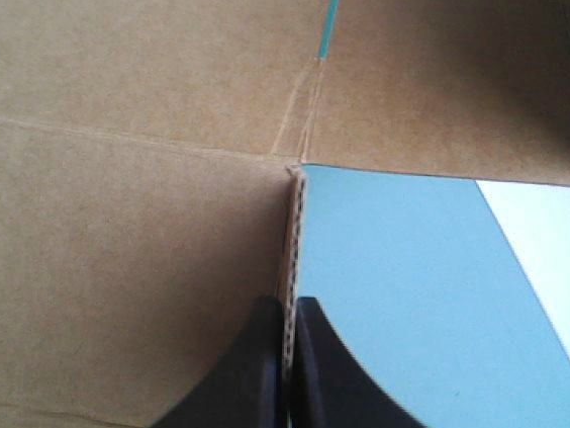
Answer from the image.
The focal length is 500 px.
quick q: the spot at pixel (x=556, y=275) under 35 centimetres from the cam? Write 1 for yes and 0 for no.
0
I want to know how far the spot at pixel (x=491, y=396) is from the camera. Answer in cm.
43.5 centimetres or so.
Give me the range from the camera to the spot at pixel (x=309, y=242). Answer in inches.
Maybe 15.7 inches.
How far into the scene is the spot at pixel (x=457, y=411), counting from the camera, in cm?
42.0 centimetres or so.
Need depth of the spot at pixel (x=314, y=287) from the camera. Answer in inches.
15.6 inches or so.
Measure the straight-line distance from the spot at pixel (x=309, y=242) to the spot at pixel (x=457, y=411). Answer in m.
Looks like 0.186 metres.
